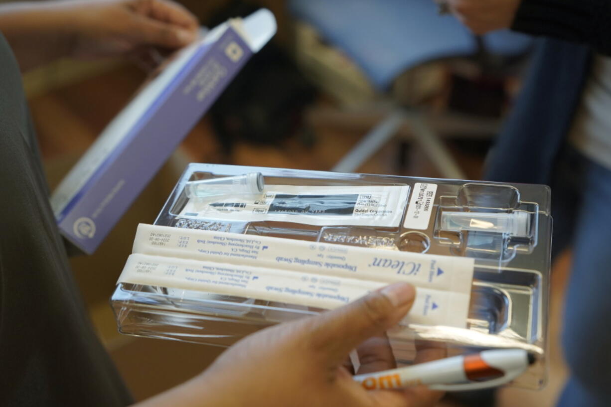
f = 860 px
**Work out how long the swab packet seen at x=308, y=258 is. (Unit: inches) Reply in plain English.**
Lengthwise, the swab packet seen at x=308, y=258 comes in at around 6.7 in.

**What's the camera depth reading for the swab packet seen at x=308, y=258 (inches)? Reply in plain English.**
In camera coordinates, the swab packet seen at x=308, y=258 has a depth of 16.8 in.

**Looking at the pen with orange stripe seen at x=455, y=372, how wide is it (inches)? Reply in plain English.**
For the pen with orange stripe seen at x=455, y=372, the width is 0.6 in.

